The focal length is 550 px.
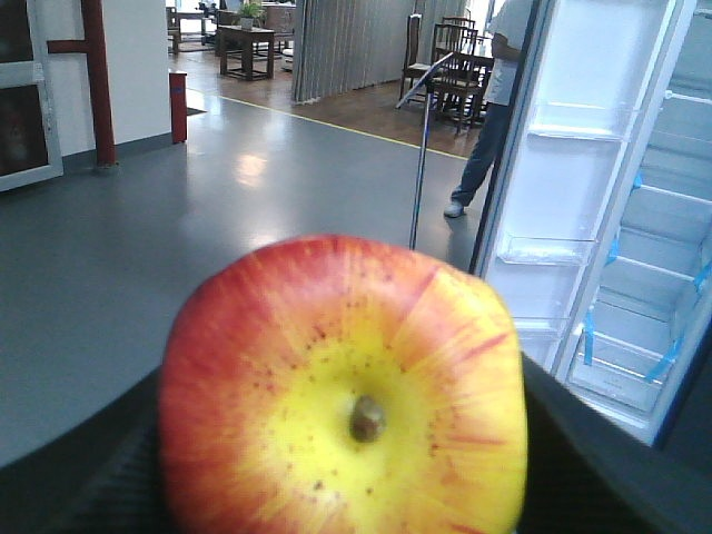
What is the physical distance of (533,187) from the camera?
61.90 inches

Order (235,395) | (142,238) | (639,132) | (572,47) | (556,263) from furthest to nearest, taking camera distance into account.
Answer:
(142,238) > (556,263) > (639,132) > (572,47) > (235,395)

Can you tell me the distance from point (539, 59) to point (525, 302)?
0.748m

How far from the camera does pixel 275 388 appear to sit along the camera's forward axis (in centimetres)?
8.8

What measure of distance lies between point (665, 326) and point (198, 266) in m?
2.087

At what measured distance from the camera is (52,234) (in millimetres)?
2917

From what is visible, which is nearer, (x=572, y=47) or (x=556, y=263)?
(x=572, y=47)

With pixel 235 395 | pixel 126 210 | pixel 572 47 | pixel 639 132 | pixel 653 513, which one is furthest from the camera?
pixel 126 210

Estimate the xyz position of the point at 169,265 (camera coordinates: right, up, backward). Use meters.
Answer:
(-0.916, -0.084, -2.757)

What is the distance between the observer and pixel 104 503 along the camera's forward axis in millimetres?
70

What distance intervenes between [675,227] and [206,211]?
2.486 meters

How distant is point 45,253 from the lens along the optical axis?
8.976 feet

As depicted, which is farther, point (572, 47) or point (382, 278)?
point (572, 47)

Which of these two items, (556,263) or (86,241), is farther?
(86,241)

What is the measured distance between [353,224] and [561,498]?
11.079 ft

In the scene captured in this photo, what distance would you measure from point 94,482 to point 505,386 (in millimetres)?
62

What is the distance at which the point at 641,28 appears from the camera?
4.643 feet

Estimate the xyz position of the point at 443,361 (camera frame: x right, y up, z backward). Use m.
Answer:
(0.015, -0.018, -0.090)

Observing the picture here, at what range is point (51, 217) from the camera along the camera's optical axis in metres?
3.081

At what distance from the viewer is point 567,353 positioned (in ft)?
6.247

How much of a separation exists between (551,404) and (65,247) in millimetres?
3092

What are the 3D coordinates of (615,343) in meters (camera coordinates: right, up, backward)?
(0.910, -0.329, -1.915)

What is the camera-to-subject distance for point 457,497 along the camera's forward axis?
0.085 m
